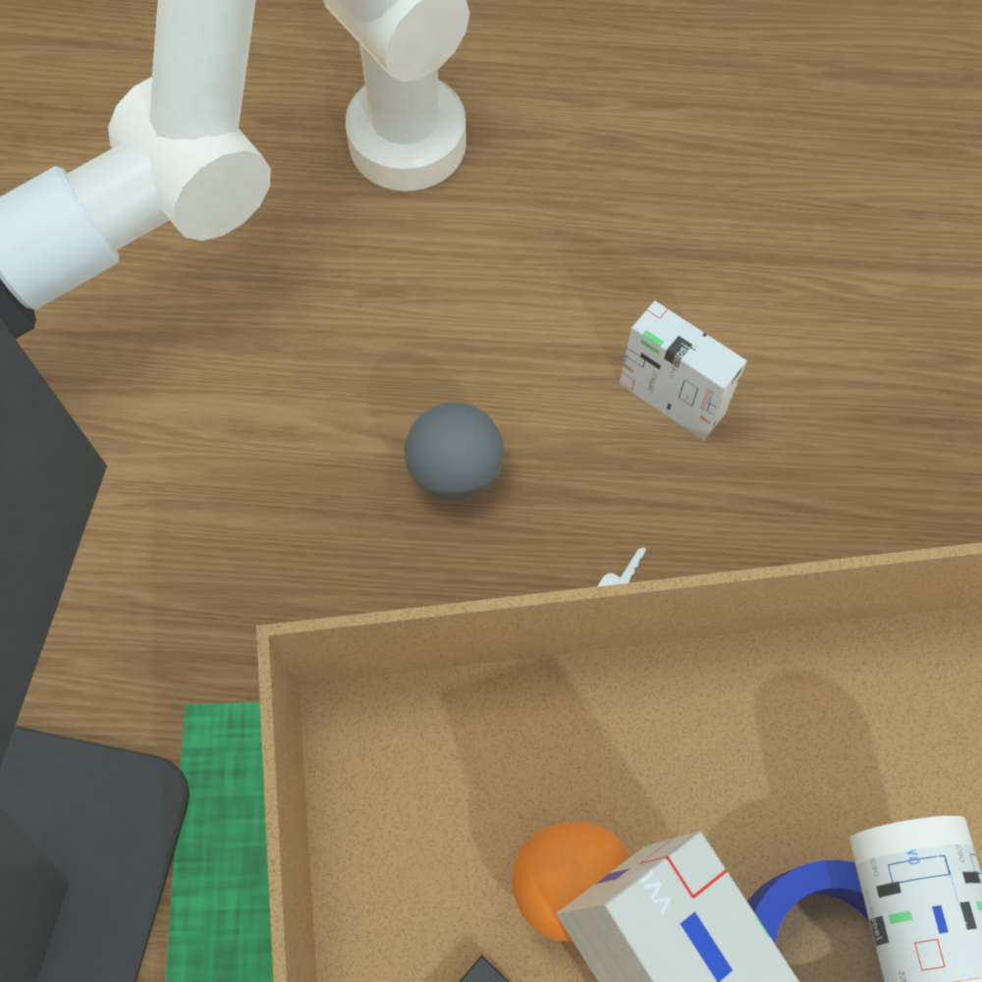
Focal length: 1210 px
The direct distance between the ball at (454,452) and pixel (758,896) works out to 12.8 inches.
Straight-line distance, the box at (681,370) to pixel (171,763): 16.2 inches.
The Euclidean distance from pixel (636,359) to pixel (415,470) measures 6.7 inches.
The camera is separated from pixel (862,932) by 28.4 inches.
